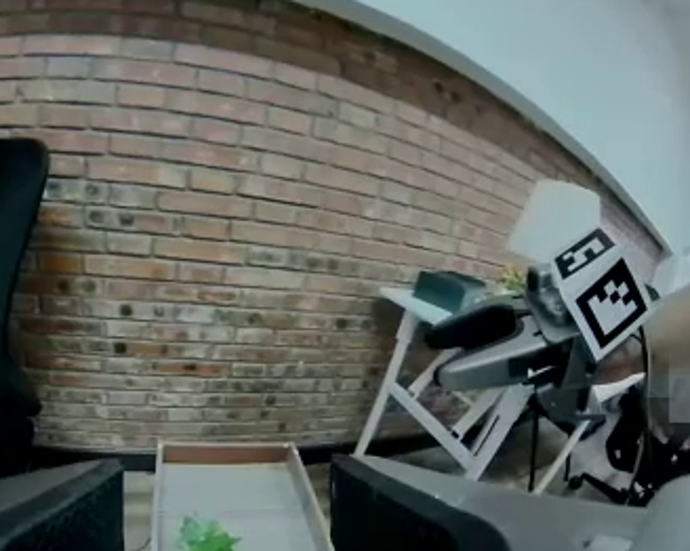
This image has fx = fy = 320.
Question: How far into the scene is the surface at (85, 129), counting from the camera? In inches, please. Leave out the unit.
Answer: 20.9

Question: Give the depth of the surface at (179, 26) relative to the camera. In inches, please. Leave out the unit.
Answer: 22.8

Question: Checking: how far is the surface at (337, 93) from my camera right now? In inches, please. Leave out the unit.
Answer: 32.1

